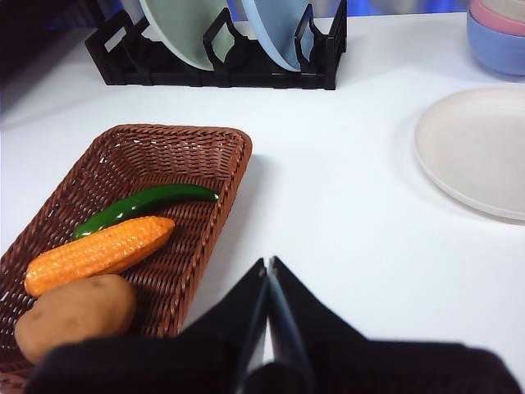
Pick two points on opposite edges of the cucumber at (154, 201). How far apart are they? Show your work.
Physical size ~ 12.7 cm
Edges: (85, 220), (206, 188)
Apparent size = sqrt((206 - 85)**2 + (220 - 188)**2) = 125 px
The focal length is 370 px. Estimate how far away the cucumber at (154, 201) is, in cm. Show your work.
Depth = focal length * physical size / apparent size = 370 * 12.7 / 125 = 37.6 cm
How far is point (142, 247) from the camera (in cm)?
34.9
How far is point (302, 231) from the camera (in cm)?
39.7
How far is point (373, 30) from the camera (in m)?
0.663
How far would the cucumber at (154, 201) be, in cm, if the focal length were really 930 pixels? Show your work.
Depth = focal length * physical size / apparent size = 930 * 12.7 / 125 = 94.5 cm
